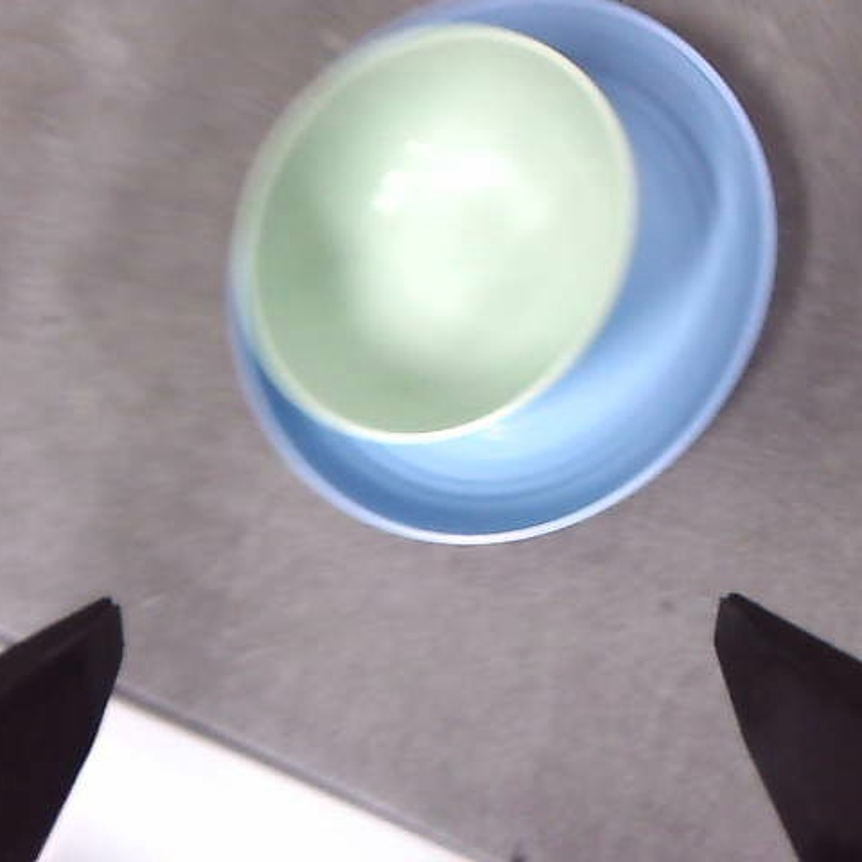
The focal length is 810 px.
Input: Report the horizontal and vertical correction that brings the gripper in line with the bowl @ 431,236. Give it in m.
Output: Right by 0.005m, up by 0.027m
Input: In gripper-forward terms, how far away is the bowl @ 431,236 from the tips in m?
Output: 0.225m
